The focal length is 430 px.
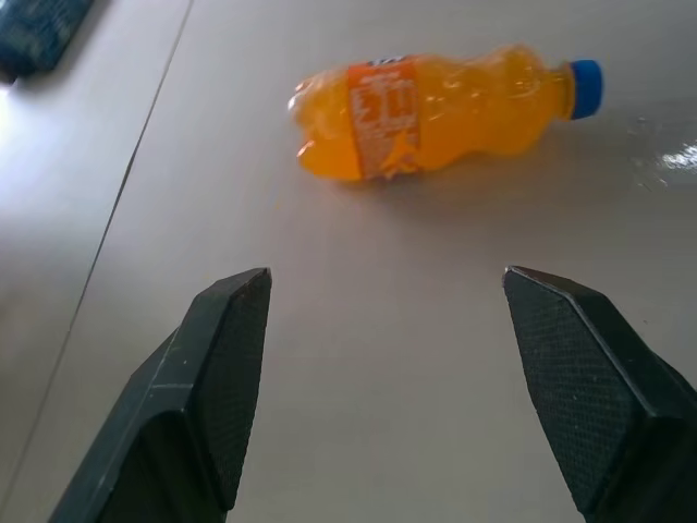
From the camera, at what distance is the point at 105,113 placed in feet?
1.069

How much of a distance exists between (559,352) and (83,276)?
0.895 feet

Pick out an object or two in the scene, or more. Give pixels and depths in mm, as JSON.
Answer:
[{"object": "bottle", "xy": [437, 108], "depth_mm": 185}]

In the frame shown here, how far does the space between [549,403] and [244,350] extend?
58 mm

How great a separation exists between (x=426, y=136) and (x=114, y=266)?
19.8cm

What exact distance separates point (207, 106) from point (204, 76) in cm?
3.3

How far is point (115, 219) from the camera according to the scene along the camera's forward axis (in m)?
0.275

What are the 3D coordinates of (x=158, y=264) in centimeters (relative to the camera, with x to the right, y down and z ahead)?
(-11.2, 0.1, 25.2)

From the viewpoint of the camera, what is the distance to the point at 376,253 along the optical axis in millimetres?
220

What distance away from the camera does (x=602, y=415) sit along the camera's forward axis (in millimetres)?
64

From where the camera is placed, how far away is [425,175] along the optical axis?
0.761 feet

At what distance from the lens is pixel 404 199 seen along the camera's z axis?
9.03 inches

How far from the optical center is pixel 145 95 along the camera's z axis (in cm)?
32.4

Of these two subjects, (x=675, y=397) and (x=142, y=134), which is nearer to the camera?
(x=675, y=397)

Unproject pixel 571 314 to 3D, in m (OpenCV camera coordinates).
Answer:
(0.038, 0.009, 0.073)

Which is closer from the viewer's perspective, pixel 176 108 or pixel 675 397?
pixel 675 397

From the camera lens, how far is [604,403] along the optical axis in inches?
2.52

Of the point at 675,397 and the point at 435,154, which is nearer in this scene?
the point at 675,397
